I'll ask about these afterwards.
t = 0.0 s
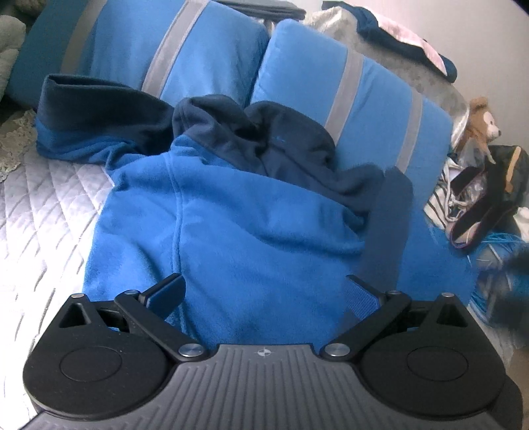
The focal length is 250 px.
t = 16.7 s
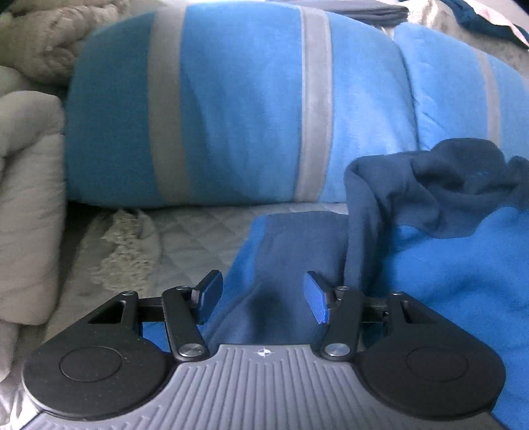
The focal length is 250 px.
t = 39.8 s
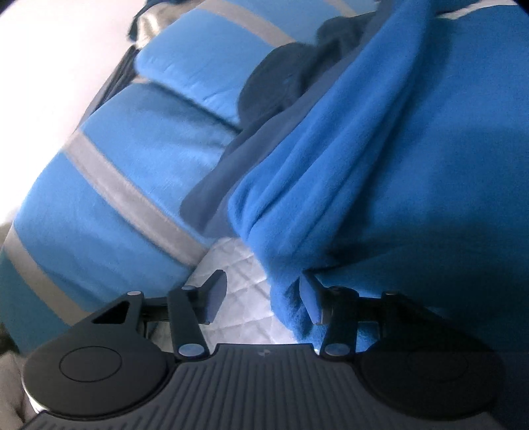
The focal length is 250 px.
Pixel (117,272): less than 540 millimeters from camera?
Yes.
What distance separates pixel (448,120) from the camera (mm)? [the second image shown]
Approximately 304 millimeters.
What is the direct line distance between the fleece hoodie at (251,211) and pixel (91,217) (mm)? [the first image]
Roughly 198 millimeters.
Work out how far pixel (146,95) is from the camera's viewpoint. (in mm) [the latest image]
About 335 millimeters.
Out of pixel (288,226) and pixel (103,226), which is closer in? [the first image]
Pixel (103,226) is closer to the camera.
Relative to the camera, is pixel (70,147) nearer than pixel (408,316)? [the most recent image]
No.
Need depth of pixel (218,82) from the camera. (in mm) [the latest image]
I'd estimate 346 millimeters.
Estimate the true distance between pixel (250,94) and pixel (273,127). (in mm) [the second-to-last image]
My estimate is 53 millimeters.
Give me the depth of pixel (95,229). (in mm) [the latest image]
The camera is 290 millimeters from pixel (95,229).
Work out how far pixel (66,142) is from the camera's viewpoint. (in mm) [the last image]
Pixel (66,142) sits about 295 millimeters away.
